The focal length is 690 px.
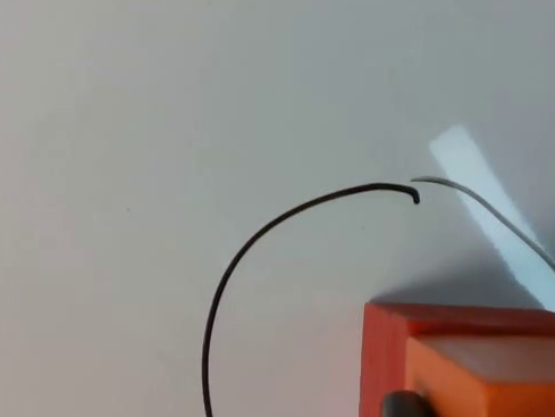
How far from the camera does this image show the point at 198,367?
7.42 inches

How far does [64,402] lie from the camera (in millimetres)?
186

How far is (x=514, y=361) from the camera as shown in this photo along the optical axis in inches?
4.00

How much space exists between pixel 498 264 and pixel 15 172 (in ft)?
0.442

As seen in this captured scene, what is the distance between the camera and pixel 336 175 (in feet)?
0.640

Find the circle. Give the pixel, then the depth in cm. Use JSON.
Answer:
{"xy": [220, 299], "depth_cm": 19.0}

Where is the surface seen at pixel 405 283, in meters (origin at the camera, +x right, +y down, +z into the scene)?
(0.036, 0.021, 0.193)

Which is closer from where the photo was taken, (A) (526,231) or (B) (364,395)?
(B) (364,395)

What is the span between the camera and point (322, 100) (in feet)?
0.645

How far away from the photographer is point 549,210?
19.7 centimetres

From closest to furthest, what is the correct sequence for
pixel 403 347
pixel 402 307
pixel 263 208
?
pixel 403 347, pixel 402 307, pixel 263 208

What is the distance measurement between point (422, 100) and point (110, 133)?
0.087 meters

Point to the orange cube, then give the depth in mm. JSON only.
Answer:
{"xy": [549, 411], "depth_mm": 86}

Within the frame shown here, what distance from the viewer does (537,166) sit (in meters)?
0.198

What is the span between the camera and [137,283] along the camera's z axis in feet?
0.622

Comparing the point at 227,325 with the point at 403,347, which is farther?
the point at 227,325

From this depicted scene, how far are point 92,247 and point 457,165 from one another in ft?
0.340

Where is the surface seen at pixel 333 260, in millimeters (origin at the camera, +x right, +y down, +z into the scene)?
(15, 15, 193)

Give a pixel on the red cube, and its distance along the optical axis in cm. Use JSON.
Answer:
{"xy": [385, 372], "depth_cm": 15.2}
